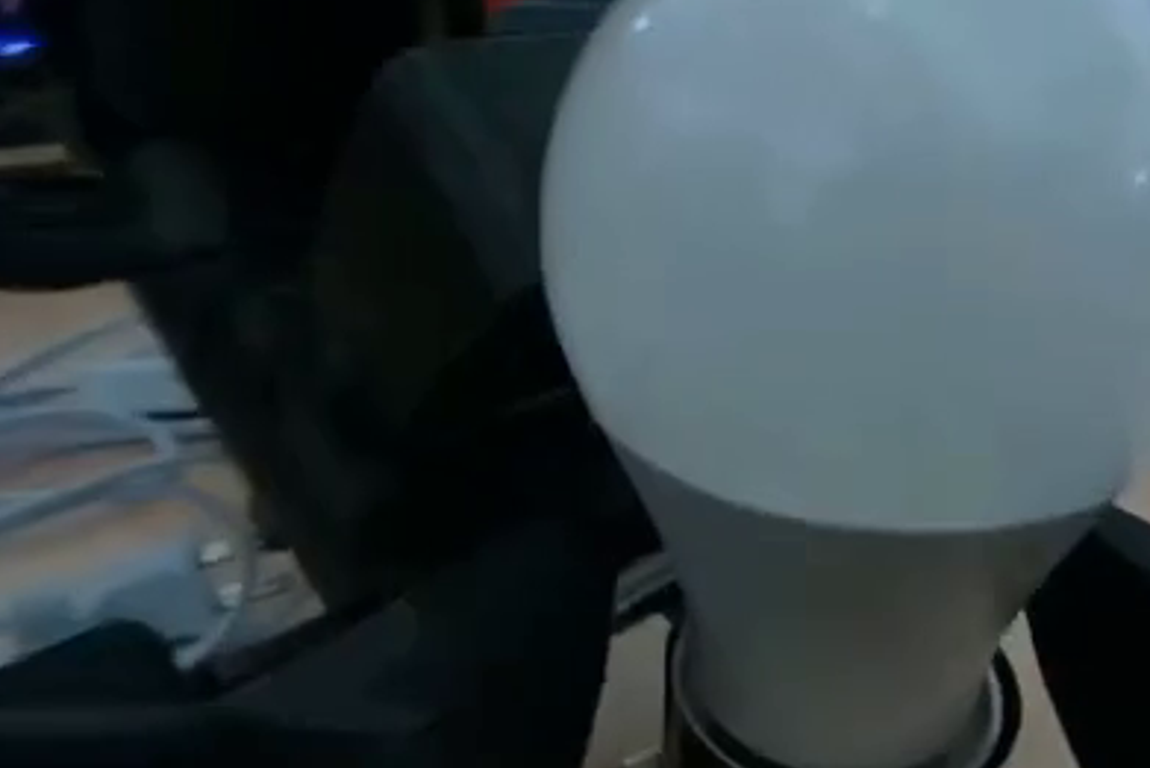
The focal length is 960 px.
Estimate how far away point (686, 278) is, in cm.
6.3
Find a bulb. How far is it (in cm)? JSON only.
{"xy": [898, 189], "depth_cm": 5.9}
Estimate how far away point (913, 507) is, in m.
0.065
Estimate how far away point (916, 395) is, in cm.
6.1
